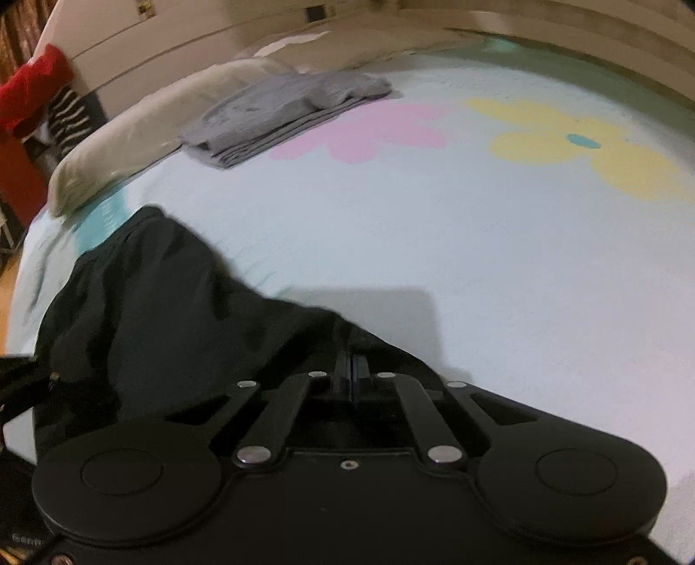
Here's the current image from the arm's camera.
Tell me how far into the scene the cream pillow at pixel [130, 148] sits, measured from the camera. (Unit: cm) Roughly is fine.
38 cm

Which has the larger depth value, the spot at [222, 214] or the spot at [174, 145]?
The spot at [174, 145]

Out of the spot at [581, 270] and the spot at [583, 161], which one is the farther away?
The spot at [583, 161]

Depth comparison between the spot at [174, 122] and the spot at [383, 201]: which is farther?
The spot at [174, 122]

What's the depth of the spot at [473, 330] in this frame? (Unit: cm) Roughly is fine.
16 cm

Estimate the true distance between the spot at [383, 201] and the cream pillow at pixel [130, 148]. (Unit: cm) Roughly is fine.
43 cm

